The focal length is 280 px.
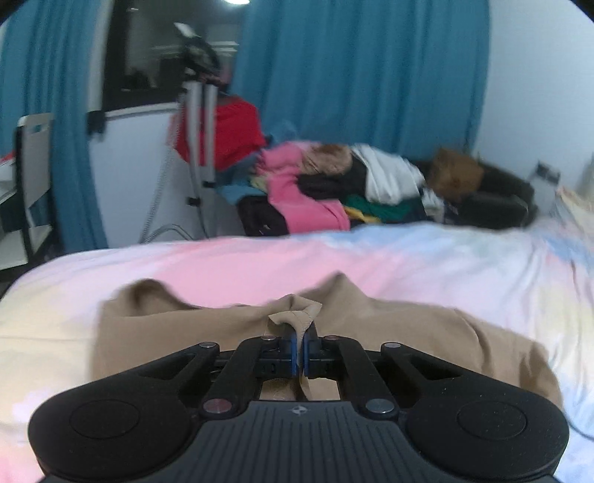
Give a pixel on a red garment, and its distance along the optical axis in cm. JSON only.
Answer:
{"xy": [227, 130], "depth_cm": 93.3}

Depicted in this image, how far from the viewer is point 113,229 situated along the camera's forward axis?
51.92 inches

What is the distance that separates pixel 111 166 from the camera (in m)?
1.142

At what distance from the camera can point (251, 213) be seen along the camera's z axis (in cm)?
108.3

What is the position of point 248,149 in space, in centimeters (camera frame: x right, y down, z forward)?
(-19.0, -42.0, 99.5)

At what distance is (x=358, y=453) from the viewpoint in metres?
0.047

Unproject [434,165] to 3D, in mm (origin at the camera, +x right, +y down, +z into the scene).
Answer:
(839, -582, 1507)

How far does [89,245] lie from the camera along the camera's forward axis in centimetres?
121.4

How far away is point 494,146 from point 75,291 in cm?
209.5

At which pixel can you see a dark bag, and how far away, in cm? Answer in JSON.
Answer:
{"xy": [493, 201], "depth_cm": 94.3}

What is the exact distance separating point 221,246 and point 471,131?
1.880m

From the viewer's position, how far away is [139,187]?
4.085 feet

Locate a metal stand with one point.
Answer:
(201, 123)

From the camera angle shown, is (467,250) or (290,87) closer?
(467,250)

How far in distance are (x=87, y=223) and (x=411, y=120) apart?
1899 millimetres

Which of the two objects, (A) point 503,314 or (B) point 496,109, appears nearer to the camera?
(A) point 503,314

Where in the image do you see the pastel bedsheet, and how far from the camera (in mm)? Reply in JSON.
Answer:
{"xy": [408, 253], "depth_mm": 435}

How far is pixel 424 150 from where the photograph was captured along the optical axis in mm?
1491

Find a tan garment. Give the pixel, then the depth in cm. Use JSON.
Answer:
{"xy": [389, 327], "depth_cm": 26.2}

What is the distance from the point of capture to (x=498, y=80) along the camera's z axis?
3.893 feet

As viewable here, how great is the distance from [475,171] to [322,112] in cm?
93.1
